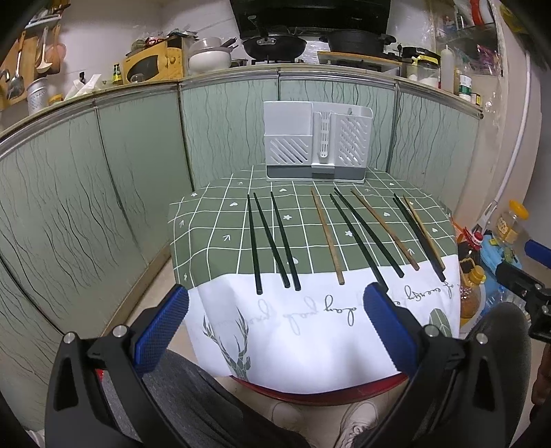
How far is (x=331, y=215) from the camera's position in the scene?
36.7 centimetres

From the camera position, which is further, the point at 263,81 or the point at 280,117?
the point at 263,81

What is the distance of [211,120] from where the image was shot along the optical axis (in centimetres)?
79.6

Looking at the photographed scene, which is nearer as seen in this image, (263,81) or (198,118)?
(263,81)

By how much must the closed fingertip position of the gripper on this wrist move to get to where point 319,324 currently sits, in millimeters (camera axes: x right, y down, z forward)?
(46, 66, 72)

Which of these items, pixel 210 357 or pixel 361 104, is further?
pixel 361 104

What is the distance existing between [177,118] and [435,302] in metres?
1.054

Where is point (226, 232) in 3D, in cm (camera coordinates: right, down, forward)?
(-7.8, 0.7, 33.1)

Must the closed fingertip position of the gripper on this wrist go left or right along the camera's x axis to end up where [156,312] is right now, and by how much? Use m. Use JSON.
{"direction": "left", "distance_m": 0.052}

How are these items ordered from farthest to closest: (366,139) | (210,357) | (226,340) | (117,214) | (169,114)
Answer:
(169,114)
(117,214)
(366,139)
(210,357)
(226,340)

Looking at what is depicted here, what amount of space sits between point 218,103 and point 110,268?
0.754 metres

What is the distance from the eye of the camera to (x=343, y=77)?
599 mm

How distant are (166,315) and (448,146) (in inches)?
39.71

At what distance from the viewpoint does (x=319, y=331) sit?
0.197 metres

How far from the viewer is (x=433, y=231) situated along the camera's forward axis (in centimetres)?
32.8

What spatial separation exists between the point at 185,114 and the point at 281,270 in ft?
2.879

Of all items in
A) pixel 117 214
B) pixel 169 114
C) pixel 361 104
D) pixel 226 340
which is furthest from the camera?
pixel 169 114

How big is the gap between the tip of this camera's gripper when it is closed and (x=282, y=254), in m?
0.163

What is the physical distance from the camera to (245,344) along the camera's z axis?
223 mm

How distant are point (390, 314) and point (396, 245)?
0.268m

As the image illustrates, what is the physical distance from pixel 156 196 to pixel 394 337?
2.948 ft

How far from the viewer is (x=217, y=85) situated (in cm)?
69.9

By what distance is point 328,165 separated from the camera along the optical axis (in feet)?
1.506

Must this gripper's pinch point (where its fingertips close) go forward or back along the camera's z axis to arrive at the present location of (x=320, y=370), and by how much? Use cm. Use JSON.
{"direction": "forward", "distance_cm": 3.6}

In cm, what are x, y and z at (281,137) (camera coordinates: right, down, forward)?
(1.4, -19.3, 42.5)

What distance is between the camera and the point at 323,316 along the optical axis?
8.24 inches

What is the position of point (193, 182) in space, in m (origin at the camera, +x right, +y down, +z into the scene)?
(-0.418, -0.231, 1.011)
